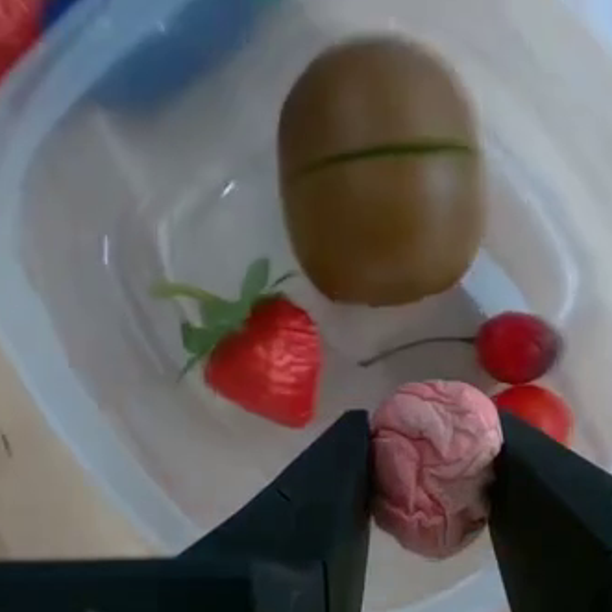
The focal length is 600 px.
**Question:** If you moved each item into the custom-cut foam slot meant for the other, which would drop in easily, the brown kiwi or the red cherry at (518, 341)? Answer in JSON.
**Answer:** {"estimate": "the red cherry"}

**Question:** In a coordinate system for this image where y increases upward, would the brown kiwi get a higher y value than the strawberry at (256, 333)? Answer in JSON.
**Answer:** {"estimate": "yes"}

**Question:** If the camera were centred on the strawberry at (256, 333) and should pan to centre the brown kiwi, which pan direction would be an error, right or left? Answer in JSON.
**Answer:** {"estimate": "left"}

**Question:** After mirroring the image top-to-bottom, is the red cherry at (518, 341) on the left or right side? Answer in JSON.
**Answer:** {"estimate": "right"}

**Question:** If a visual-servo error is the brown kiwi's pixel position minus the red cherry at (518, 341)'s, does the x part of that error point left or right? Answer in JSON.
**Answer:** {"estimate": "left"}

**Question:** If the red cherry at (518, 341) were set centered on the brown kiwi, would some of the brown kiwi still show around it when seen from above? Answer in JSON.
**Answer:** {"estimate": "yes"}

